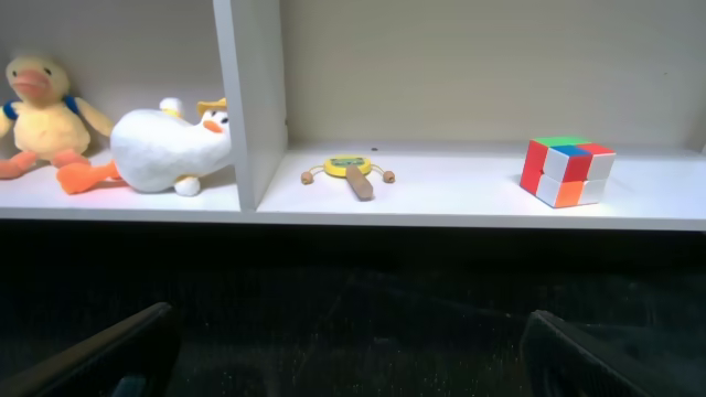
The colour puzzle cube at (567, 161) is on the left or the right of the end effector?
My answer: right.
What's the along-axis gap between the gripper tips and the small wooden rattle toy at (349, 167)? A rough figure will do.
That'd be 28 centimeters.
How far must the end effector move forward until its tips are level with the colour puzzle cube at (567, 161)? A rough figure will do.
21 centimeters ahead.
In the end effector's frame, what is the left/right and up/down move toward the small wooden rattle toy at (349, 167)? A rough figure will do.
The gripper should go 1 centimeter to the left and 7 centimeters down.
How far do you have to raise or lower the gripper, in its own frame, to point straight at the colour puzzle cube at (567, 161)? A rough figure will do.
The gripper's vertical error to the colour puzzle cube at (567, 161), expressed in its own frame, is 4 centimeters down.
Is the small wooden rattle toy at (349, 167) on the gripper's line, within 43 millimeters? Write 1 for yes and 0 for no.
0
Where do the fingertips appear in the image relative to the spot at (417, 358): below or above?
In the image, the fingertips are above the spot at (417, 358).
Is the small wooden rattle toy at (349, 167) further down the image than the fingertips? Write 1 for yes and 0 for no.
0.
